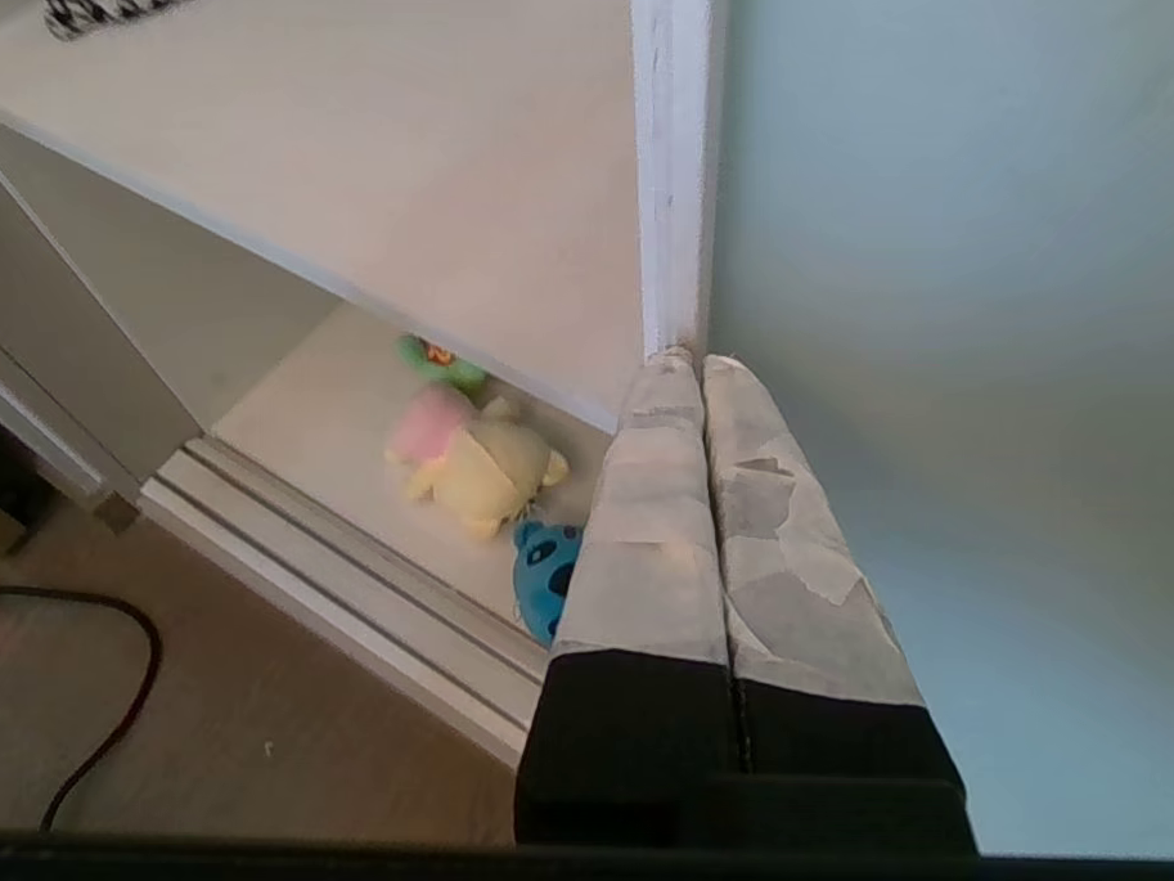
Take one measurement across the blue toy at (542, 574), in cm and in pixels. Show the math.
Real size ≈ 10.2 cm
Edge pixels: (534, 636), (549, 525)
Apparent size = sqrt((549 - 534)^2 + (636 - 525)^2) = 112 px
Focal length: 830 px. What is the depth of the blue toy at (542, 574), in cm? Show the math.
Distance = focal length * real size / apparent size = 830 * 10.2 / 112 = 75.6 cm
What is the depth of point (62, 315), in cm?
78.6
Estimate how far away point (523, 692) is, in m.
0.787
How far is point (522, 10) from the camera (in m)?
0.600
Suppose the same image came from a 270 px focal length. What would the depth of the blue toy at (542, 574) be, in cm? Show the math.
Distance = focal length * real size / apparent size = 270 * 10.2 / 112 = 24.6 cm
